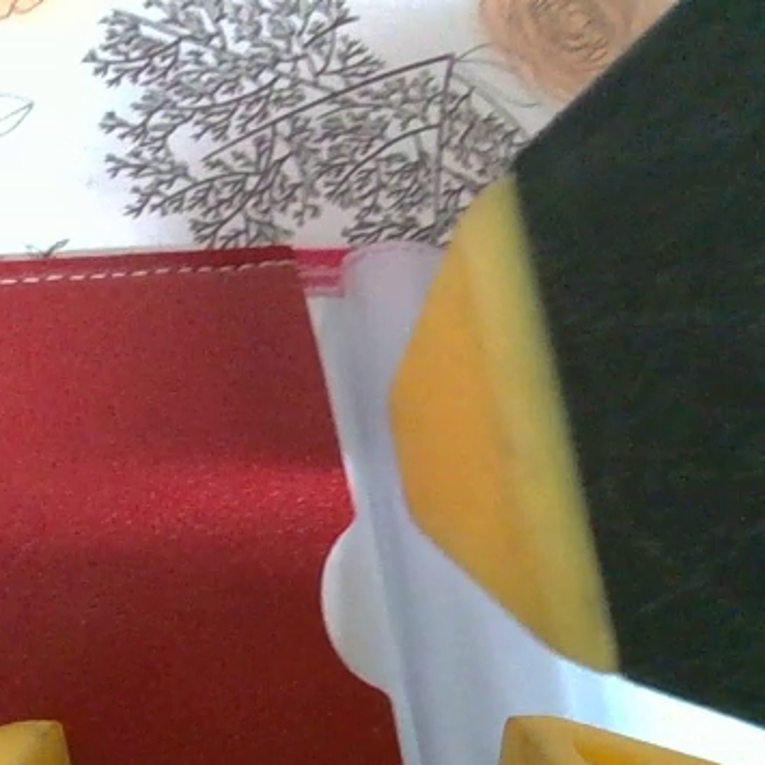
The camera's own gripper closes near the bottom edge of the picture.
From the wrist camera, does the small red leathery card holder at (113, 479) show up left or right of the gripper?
left
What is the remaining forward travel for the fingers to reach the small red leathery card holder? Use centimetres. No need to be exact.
~3 cm
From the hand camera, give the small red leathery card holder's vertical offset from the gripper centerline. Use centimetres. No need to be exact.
up by 2 cm
